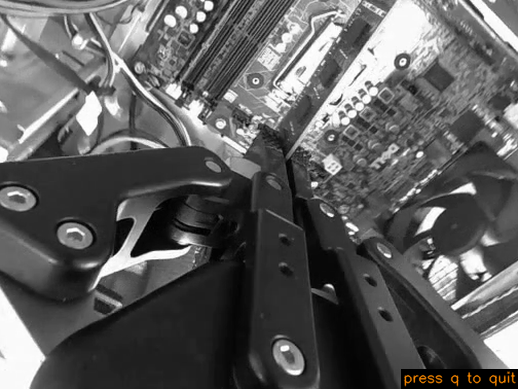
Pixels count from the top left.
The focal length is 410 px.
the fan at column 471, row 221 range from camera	0.24 m
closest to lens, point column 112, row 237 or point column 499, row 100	point column 112, row 237
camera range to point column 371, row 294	0.09 m
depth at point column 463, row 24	0.24 m
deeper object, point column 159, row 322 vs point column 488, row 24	point column 488, row 24
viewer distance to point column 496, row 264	0.22 m
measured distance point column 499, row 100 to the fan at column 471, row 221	0.11 m
